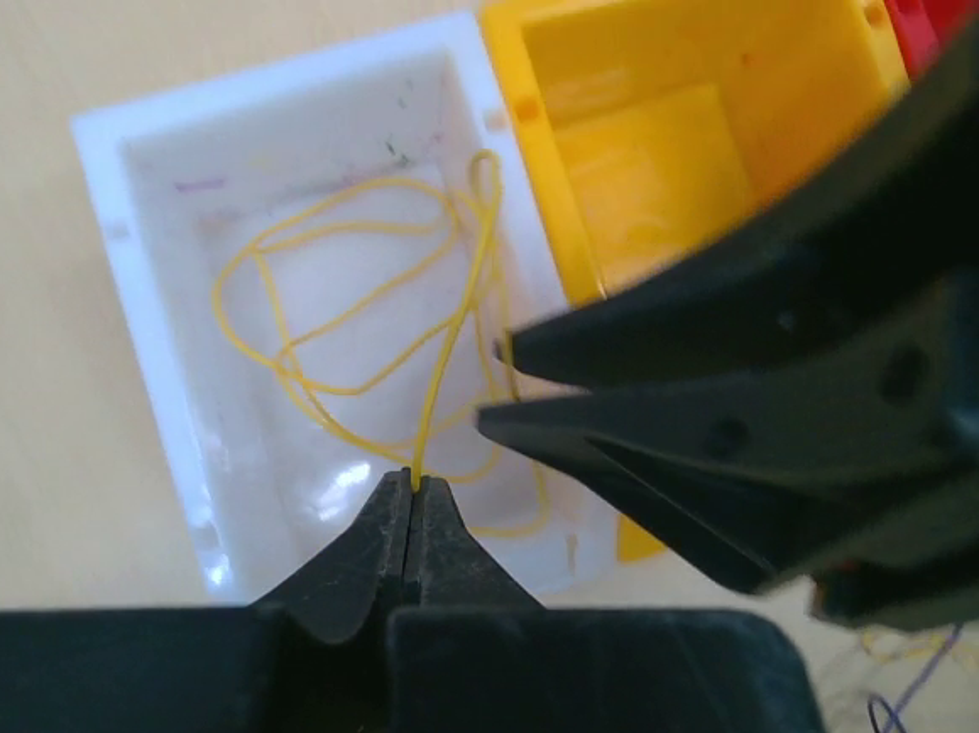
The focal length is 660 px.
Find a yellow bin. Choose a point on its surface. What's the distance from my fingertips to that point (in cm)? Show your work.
Where the fingertips would meet: at (416, 487), depth ≈ 14.9 cm
Yellow bin: at (668, 117), depth ≈ 27.0 cm
Ahead = object depth - fingertip depth = 27.0 - 14.9 = 12.1 cm
Right of the fingertips ≈ 9.9 cm
Down from the fingertips ≈ -13.9 cm
Total distance = sqrt(ahead^2 + right^2 + down^2) = sqrt(12.1^2 + 9.9^2 + (-13.9)^2) = 20.9 cm
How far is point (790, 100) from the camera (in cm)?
23.3
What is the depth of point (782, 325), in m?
0.133
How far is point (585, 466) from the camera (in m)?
0.164
